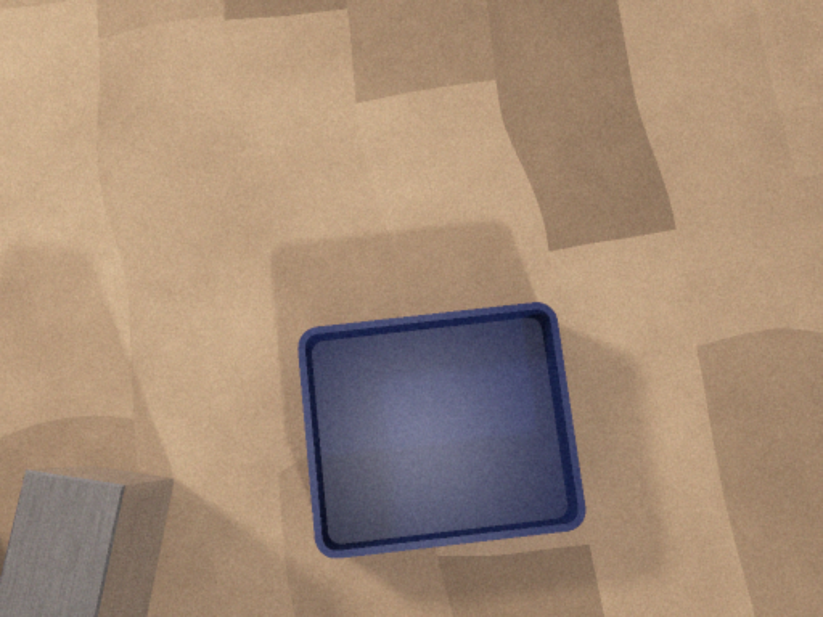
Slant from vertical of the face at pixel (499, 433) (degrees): 90 deg
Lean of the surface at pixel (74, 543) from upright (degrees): 90 deg
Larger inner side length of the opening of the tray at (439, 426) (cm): 8.8 cm
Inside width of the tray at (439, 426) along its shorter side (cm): 7.5 cm
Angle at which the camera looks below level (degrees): 80 deg
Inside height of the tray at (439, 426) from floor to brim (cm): 1.9 cm
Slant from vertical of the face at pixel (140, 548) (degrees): 0 deg
